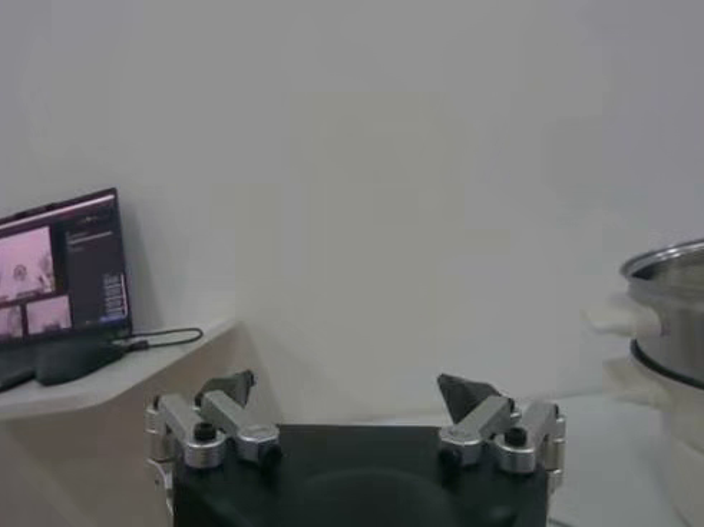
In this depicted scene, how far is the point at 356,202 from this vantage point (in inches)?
29.51

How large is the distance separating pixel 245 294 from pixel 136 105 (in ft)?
1.28

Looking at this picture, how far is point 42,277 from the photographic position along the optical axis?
0.86 m

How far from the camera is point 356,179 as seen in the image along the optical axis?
747 millimetres

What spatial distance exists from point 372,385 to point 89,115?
70.4cm

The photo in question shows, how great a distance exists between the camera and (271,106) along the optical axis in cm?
76.8

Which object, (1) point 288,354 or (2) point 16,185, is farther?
(2) point 16,185

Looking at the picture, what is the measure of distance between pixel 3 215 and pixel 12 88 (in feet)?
0.82

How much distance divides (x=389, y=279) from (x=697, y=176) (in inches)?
17.15

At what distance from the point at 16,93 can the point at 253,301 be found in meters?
0.62

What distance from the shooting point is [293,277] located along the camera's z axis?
2.564ft

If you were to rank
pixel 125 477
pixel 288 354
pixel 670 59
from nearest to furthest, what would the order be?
pixel 670 59
pixel 288 354
pixel 125 477

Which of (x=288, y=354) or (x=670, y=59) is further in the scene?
(x=288, y=354)

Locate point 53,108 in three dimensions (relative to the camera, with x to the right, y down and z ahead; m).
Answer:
(-0.564, -0.294, 0.859)

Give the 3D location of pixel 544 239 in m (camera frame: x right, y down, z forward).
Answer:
(0.276, -0.034, 0.693)

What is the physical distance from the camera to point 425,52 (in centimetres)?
71.0

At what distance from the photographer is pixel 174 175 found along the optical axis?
0.82 meters

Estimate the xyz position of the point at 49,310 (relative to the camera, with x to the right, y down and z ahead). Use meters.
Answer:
(-0.566, 0.087, 0.849)

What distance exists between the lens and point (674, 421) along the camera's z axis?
378mm

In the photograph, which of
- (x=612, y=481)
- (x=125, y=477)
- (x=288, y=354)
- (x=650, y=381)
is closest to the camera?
(x=650, y=381)

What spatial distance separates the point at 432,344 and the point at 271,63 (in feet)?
1.70

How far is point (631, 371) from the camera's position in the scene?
1.372 feet
